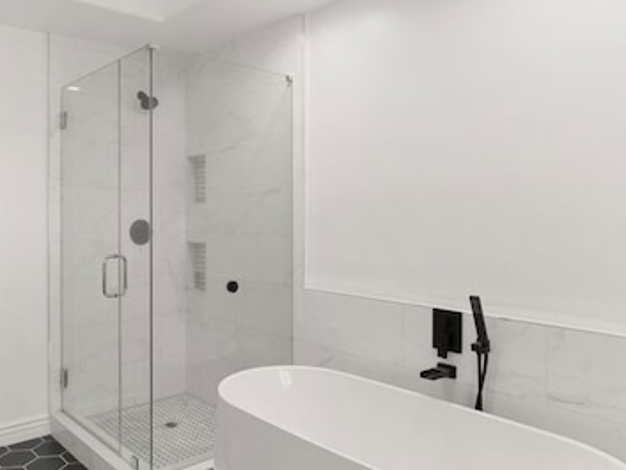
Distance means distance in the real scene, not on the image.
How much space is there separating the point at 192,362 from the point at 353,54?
2.09 meters

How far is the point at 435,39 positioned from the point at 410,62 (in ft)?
0.49

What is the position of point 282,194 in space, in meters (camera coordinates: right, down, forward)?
(-0.19, -0.24, 3.11)

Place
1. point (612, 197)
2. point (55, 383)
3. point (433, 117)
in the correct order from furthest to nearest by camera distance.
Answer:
point (55, 383)
point (433, 117)
point (612, 197)

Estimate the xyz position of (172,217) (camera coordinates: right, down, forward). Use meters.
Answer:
(-0.85, -0.11, 3.16)

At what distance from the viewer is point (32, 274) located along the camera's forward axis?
3034 millimetres

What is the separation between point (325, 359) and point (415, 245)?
79cm

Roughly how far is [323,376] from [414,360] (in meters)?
0.42

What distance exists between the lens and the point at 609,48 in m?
2.07

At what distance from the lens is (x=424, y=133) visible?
2.57 meters

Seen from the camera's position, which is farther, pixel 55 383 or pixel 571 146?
pixel 55 383

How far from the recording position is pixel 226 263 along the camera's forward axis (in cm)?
324

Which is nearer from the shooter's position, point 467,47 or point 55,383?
point 467,47

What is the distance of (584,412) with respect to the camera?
7.05 feet

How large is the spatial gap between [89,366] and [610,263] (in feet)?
8.55

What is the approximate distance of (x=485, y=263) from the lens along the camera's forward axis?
242cm

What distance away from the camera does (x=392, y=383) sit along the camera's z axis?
267cm

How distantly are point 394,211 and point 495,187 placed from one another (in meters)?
0.49

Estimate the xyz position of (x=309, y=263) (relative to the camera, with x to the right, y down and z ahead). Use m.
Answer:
(-0.04, 0.16, 3.06)

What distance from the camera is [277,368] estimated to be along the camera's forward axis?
2.67m

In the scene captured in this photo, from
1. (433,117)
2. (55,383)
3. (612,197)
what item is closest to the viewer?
(612,197)

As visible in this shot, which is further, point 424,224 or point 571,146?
point 424,224

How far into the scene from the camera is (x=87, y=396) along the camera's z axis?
9.97ft
